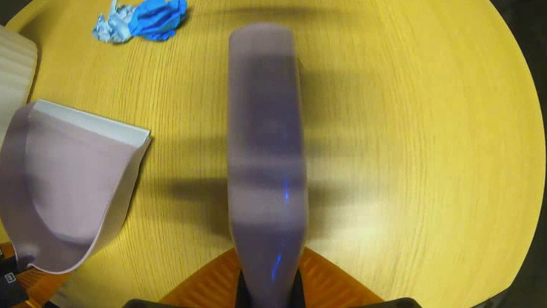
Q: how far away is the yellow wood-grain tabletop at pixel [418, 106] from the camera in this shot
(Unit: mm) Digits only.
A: 144
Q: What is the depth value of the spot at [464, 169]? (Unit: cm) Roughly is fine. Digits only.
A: 14
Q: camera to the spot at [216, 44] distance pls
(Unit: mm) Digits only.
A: 150
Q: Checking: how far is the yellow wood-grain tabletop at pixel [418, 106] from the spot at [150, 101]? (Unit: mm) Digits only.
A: 191
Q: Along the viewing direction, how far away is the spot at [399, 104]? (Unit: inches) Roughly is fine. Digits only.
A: 6
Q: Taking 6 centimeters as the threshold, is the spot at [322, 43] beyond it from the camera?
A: yes
